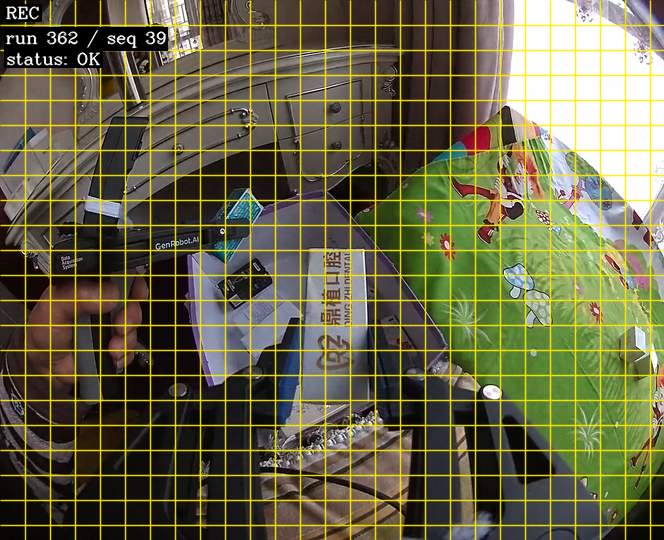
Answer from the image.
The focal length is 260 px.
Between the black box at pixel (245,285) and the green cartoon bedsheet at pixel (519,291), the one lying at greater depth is the black box.
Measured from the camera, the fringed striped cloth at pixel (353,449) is 14.3cm away.
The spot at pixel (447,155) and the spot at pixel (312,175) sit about 39.7cm from each other.
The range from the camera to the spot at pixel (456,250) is 30.8cm.
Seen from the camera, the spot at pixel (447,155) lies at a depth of 33.7cm.
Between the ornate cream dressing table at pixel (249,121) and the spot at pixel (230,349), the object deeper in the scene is the ornate cream dressing table at pixel (249,121).
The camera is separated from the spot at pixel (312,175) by 65.2cm.
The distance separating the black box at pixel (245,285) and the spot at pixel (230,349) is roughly 10.5cm.
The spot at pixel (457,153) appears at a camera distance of 33.6cm.
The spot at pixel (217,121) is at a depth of 44.7cm.
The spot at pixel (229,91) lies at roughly 40.4cm from the camera.
